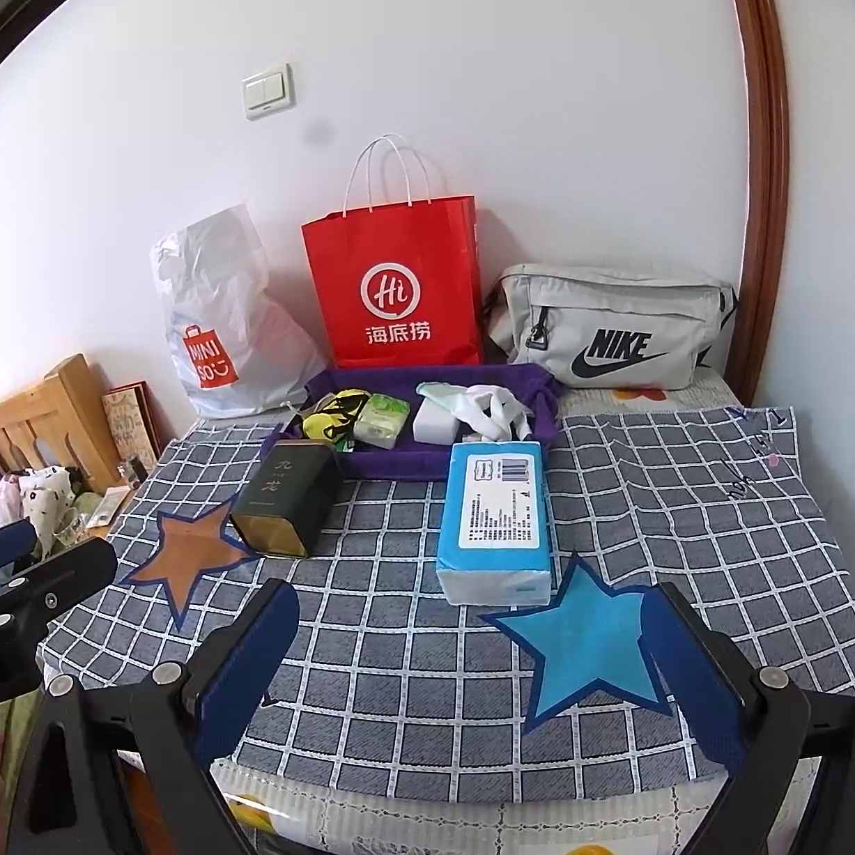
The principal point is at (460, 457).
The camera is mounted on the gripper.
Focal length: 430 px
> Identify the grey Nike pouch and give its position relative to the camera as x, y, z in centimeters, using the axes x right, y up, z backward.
[19.3, 18.8, -55.6]
